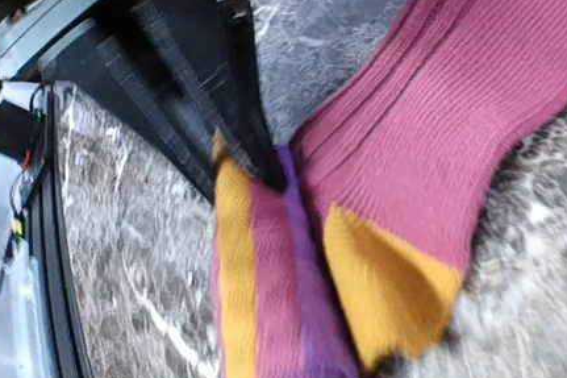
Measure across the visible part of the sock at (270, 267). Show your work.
True size ≈ 3.0 cm
Opposite edges: (213, 286), (317, 253)
Size in pixels = √((317 - 213)² + (286 - 253)²) = 109 px
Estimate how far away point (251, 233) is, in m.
0.120
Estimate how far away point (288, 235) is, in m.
0.123
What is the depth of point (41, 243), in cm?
32.9
